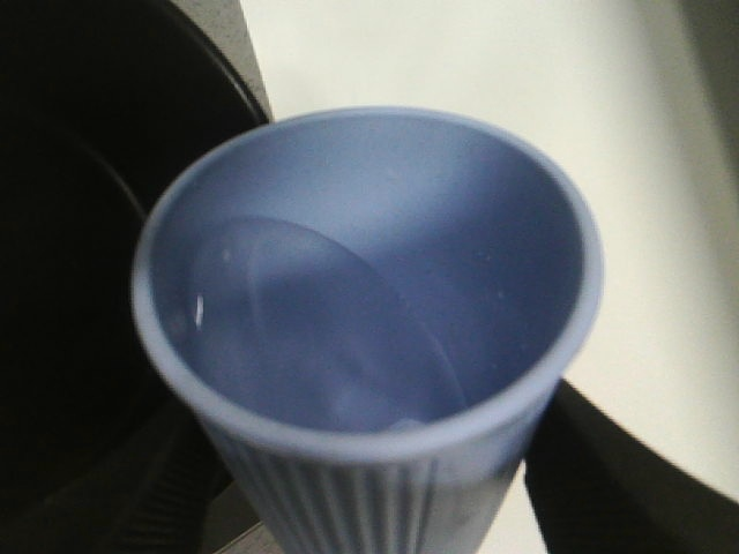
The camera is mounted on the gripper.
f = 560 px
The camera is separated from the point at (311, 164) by 5.5 in.
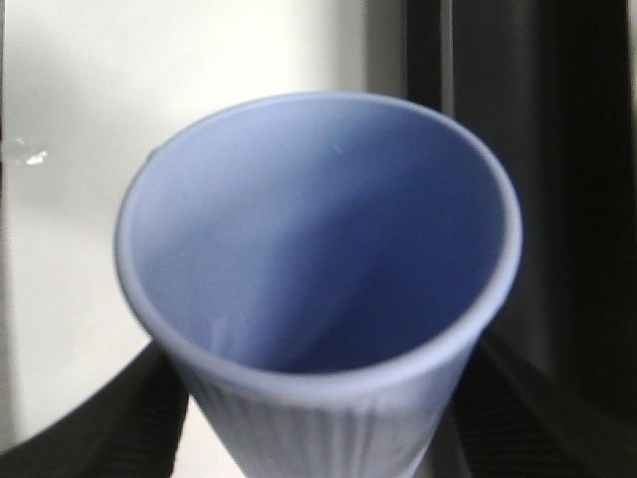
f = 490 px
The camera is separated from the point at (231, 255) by 5.8 in.
